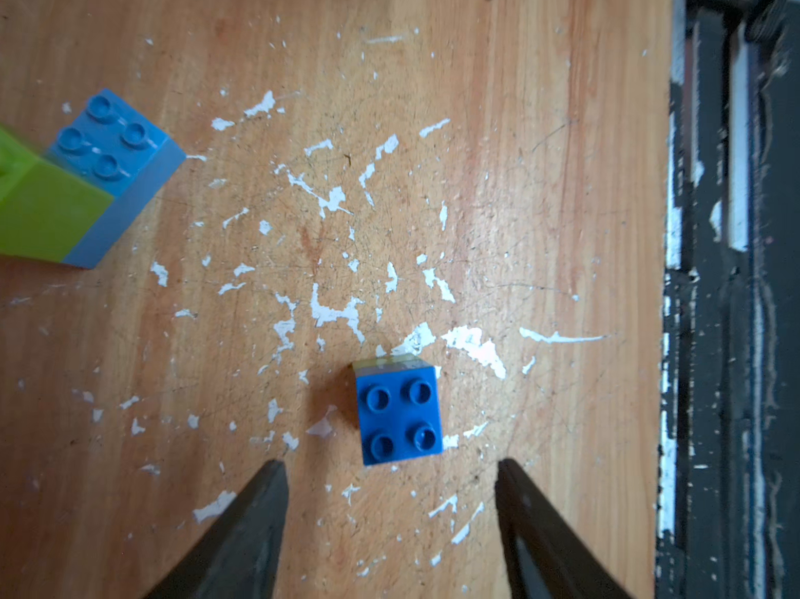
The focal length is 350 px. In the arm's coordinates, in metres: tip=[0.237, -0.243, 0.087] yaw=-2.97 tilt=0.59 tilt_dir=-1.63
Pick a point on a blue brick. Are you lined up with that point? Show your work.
Blue brick: at (397, 412)
Where the gripper would land: (376, 436)
Offset right in the image: about 0.008 m
Offset up in the image: about 0.007 m
Image right, in the arm's axes = (cos(yaw), sin(yaw)) = (cos(-2.97), sin(-2.97)) = (-0.985, -0.171)
Image up, in the arm's axes = (-sin(yaw), cos(yaw)) = (0.171, -0.985)
Move = offset right * image right + offset up * image up = 0.008 * (-0.985, -0.171) + 0.007 * (0.171, -0.985) = (-0.007, -0.008) m
Target = tip + move = (0.237, -0.243) + (-0.007, -0.008) = (0.230, -0.251) m
Length of the move = sqrt((-0.007)^2 + (-0.008)^2) = 0.011 m
Lined up (within 0.02 m)? 0.011 < 0.02, so yes
